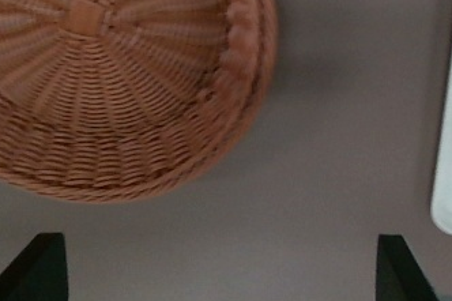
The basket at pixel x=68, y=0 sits 30.6 centimetres from the gripper's fingertips.
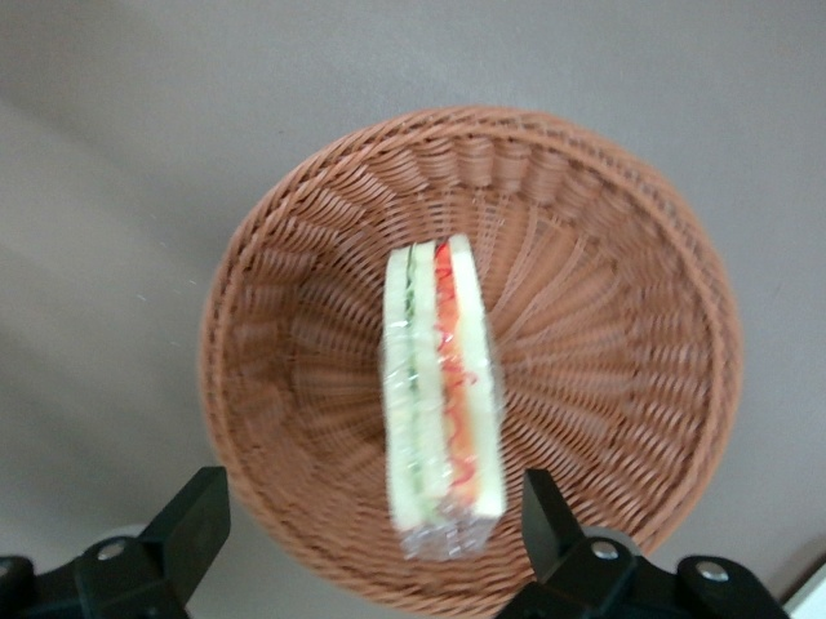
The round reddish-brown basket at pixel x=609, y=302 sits 19.9 centimetres from the gripper's fingertips.
